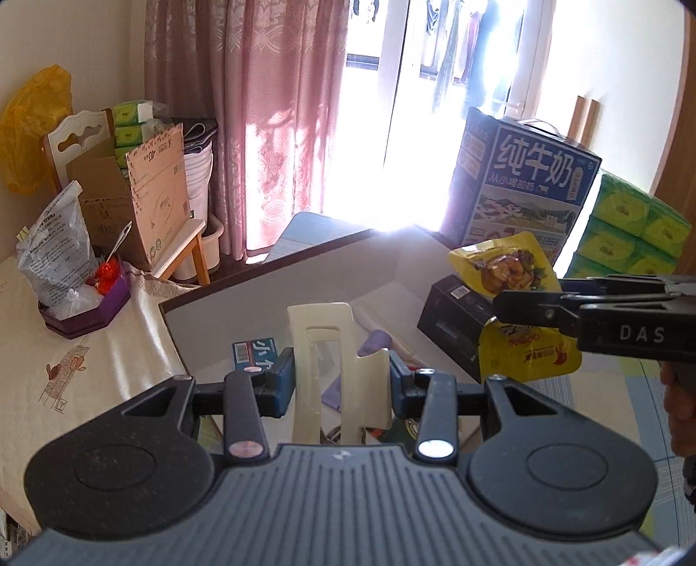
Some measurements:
what depth is the black case seen at (x=453, y=318) at
Answer in a sentence.

Along the camera's viewing axis, the black case seen at (x=453, y=318) is 379 millimetres out.

what depth is the plastic bag seen at (x=65, y=279) at
Answer in a sentence.

Along the camera's viewing axis, the plastic bag seen at (x=65, y=279) is 677 millimetres out.

what depth is the pouch seen at (x=509, y=270) at
Answer in a sentence.

Along the camera's viewing axis, the pouch seen at (x=509, y=270) is 193 millimetres out.

